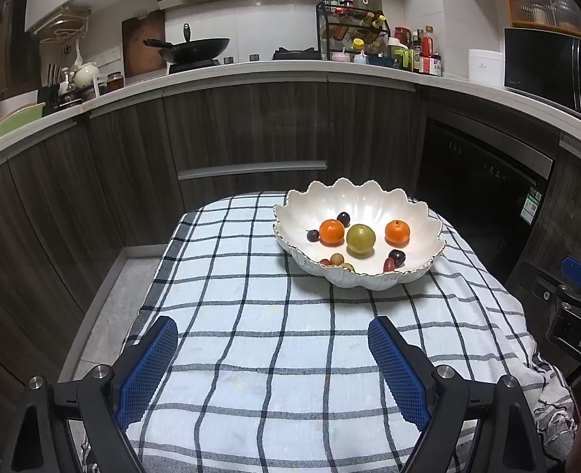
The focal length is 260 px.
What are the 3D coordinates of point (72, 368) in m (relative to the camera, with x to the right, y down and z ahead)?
(-0.760, 0.460, 0.577)

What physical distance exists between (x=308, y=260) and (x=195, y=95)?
765mm

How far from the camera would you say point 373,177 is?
1016 mm

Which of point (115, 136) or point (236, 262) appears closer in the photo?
point (236, 262)

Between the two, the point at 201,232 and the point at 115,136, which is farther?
the point at 115,136

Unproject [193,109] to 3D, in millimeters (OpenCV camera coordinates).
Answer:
(-334, -453, 792)

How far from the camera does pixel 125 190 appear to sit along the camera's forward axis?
92.4 cm

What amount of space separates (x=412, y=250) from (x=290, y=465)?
1.198ft

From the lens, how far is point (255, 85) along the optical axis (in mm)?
773

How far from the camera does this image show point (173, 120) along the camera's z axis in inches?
31.56

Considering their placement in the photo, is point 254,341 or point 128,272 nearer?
point 254,341

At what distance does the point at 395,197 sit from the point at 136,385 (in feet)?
1.66

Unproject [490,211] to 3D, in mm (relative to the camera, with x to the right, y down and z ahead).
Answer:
(582, -79, 586)

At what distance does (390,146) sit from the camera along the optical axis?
941 millimetres

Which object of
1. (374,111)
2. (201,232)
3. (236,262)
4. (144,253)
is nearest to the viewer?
(236,262)

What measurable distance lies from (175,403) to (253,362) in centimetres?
10.1

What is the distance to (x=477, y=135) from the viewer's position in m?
0.58

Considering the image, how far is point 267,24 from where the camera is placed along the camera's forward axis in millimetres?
1031

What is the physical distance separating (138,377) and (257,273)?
0.33 meters

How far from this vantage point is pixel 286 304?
341 mm

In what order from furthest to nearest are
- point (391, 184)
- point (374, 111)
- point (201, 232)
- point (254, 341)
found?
1. point (391, 184)
2. point (374, 111)
3. point (201, 232)
4. point (254, 341)

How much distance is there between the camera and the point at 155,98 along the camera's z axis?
0.74 meters

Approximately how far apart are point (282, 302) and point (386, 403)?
0.19 meters
